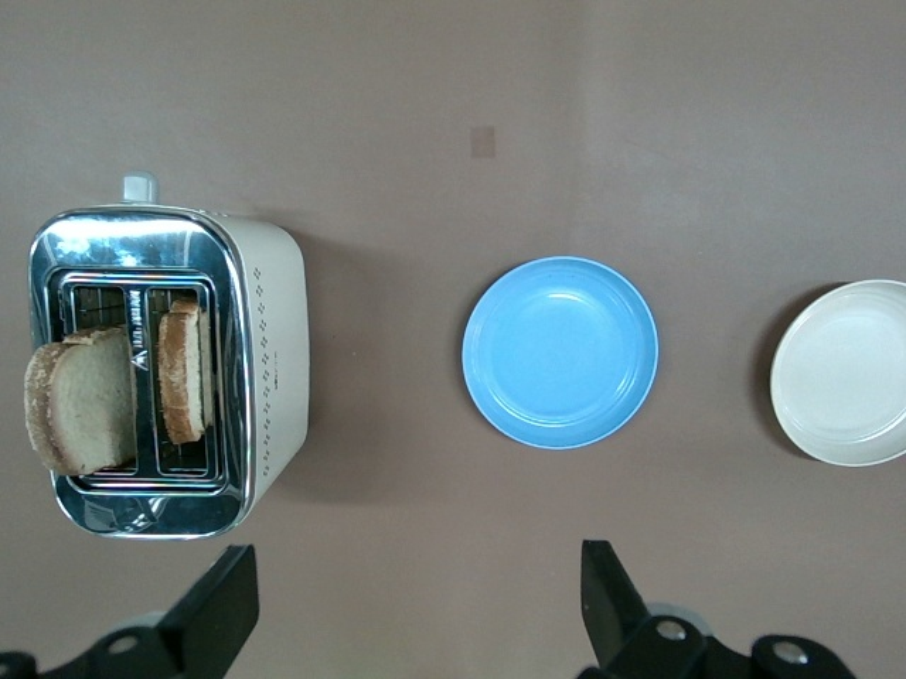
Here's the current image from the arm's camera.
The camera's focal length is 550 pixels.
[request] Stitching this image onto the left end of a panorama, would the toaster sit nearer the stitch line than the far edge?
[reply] no
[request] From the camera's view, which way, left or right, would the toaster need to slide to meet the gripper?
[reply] right
